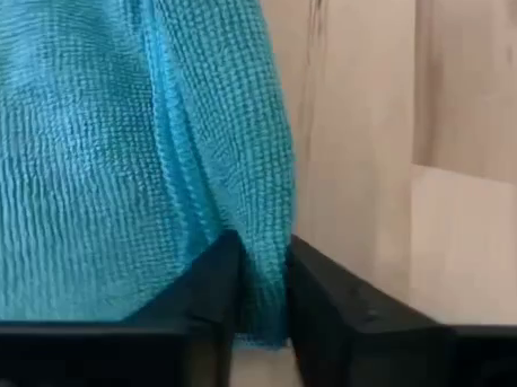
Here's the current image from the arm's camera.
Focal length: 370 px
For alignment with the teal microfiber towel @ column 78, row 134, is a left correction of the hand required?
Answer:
yes
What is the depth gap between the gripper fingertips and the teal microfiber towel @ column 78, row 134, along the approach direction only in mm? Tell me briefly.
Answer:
About 6 mm along the axis.
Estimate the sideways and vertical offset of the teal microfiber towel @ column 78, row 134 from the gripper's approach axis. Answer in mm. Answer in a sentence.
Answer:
The gripper should go 54 mm to the left and 34 mm up.
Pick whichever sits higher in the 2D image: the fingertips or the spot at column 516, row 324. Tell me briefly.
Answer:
The fingertips are higher in the 2D image.
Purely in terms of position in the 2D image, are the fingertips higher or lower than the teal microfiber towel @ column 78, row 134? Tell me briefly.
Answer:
The fingertips are lower in the 2D image.
